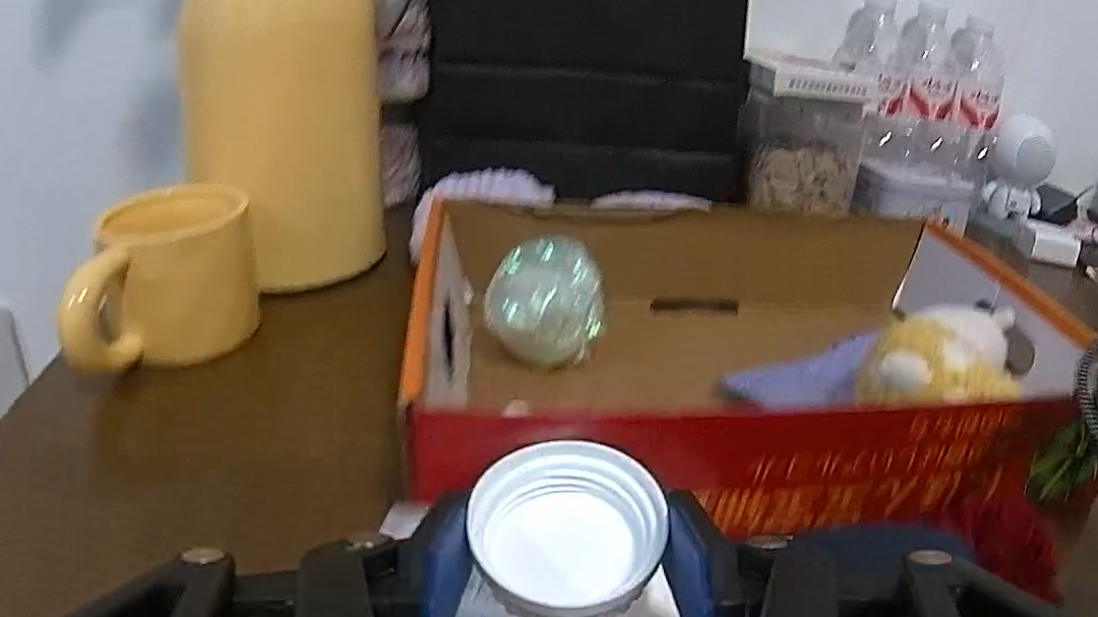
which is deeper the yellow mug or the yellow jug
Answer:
Probably the yellow jug.
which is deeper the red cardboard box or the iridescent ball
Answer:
Probably the iridescent ball.
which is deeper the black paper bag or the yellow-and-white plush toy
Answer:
Probably the black paper bag.
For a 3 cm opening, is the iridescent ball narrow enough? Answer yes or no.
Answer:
no
